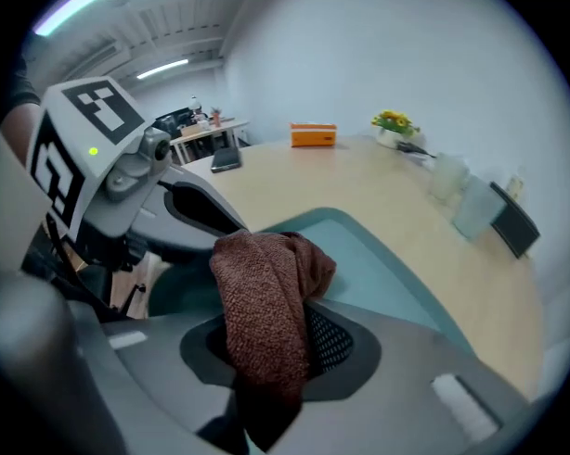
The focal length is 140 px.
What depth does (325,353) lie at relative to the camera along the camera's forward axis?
0.069 m

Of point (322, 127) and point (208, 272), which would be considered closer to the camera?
point (208, 272)

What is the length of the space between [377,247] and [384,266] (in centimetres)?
2.2

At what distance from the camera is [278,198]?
0.741ft

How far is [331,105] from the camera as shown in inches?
31.22

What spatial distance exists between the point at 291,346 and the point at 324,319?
26mm

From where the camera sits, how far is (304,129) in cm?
38.5

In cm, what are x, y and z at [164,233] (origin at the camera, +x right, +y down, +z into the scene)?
(-7.8, 0.4, 7.4)

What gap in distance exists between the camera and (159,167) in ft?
0.282

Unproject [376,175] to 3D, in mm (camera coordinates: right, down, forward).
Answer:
(217, -124, 287)

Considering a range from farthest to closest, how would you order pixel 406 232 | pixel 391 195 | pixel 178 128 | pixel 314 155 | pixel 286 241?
pixel 178 128, pixel 314 155, pixel 391 195, pixel 406 232, pixel 286 241

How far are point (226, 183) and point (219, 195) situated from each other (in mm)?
144

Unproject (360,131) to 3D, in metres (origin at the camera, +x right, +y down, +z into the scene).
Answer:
(0.479, -0.611, 0.717)

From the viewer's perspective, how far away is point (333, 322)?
6.7 cm

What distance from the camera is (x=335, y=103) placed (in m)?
0.762

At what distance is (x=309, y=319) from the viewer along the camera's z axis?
3.50 inches

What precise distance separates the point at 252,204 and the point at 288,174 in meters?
0.118

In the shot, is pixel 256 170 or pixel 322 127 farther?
pixel 322 127

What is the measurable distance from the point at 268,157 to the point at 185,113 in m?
3.749

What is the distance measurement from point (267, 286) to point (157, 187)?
0.111 metres

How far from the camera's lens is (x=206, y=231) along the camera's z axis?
10.4 centimetres

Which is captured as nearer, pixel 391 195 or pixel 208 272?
pixel 208 272

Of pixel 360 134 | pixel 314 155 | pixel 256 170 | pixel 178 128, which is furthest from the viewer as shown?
pixel 178 128
